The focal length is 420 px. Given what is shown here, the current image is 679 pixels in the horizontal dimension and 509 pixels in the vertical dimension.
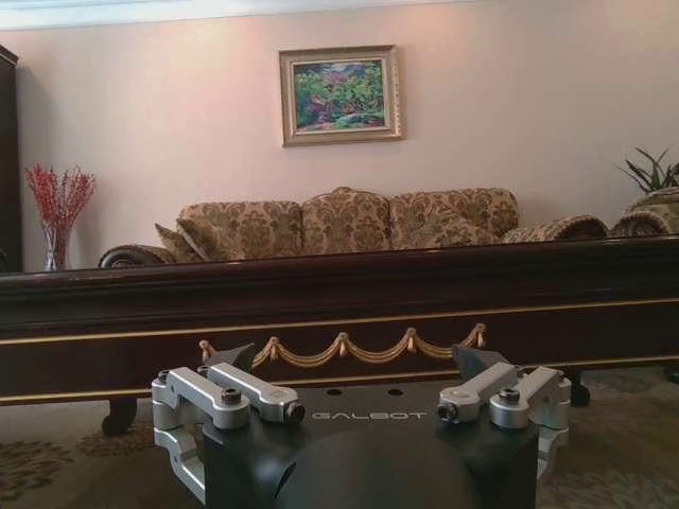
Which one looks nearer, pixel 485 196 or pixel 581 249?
pixel 581 249

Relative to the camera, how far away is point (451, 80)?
103.71 inches

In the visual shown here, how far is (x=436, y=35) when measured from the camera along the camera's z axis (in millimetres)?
2652

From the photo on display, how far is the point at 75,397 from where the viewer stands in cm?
61.0

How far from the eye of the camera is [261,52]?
8.719 feet

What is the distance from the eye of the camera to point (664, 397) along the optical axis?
1284 mm

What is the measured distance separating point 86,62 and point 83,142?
0.535 m

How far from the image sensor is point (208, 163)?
2.619m

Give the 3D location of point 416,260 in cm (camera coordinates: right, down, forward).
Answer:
(11.5, 0.6, 58.4)

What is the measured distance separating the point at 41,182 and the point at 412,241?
2.156 metres

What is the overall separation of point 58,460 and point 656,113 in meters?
3.482

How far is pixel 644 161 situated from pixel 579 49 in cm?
82.8

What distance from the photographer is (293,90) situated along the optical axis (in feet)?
8.618

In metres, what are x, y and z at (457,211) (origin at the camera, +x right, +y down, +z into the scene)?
(0.667, -0.244, 2.247)

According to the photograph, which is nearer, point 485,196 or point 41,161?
point 485,196

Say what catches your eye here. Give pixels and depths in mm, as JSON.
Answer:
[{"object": "table", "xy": [341, 298], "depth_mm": 606}]

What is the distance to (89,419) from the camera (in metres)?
1.408
